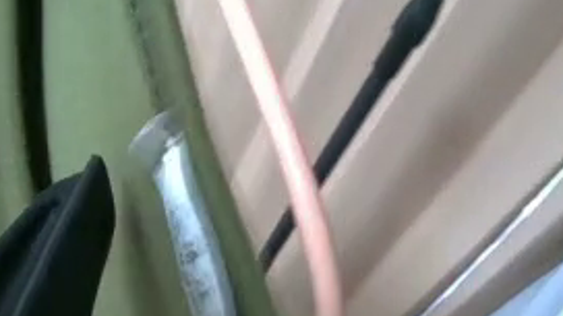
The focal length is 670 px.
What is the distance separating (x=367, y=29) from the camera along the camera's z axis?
2.934ft

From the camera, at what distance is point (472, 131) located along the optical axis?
77.1 cm

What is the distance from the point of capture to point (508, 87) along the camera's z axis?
0.72m

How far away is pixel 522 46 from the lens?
69.3 cm

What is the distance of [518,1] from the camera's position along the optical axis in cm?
69.4
